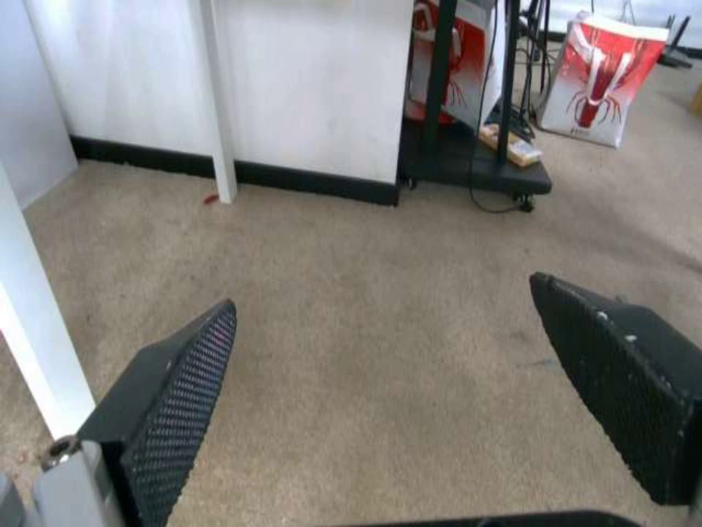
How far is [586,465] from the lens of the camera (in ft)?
1.726

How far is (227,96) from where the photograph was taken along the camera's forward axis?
85.7 centimetres

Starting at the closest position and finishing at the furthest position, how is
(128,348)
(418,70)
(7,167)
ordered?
(128,348) → (7,167) → (418,70)

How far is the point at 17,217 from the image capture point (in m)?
0.400

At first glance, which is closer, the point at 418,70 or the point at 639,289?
the point at 639,289

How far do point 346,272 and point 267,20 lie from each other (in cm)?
45.0

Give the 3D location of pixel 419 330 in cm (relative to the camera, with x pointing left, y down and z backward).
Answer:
(-12.6, 8.4, -67.5)

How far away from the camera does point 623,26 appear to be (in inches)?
47.81

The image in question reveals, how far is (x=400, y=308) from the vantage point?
0.708 m

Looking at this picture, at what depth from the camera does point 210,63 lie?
29.30 inches

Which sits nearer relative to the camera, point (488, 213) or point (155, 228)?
point (155, 228)

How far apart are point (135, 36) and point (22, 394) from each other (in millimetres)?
625

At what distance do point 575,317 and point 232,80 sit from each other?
0.891m

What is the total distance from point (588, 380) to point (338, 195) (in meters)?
0.878

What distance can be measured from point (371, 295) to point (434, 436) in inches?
9.98

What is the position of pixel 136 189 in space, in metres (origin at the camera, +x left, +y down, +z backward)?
(0.555, -0.157, -0.901)

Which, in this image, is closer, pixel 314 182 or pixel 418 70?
pixel 314 182

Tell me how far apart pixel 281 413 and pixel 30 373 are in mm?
332

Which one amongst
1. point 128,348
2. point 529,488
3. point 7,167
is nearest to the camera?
point 529,488

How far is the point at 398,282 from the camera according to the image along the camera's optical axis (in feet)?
2.478

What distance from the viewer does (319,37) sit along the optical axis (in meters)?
0.775

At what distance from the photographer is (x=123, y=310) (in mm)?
652

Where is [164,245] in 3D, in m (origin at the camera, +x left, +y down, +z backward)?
(0.416, -0.043, -0.777)
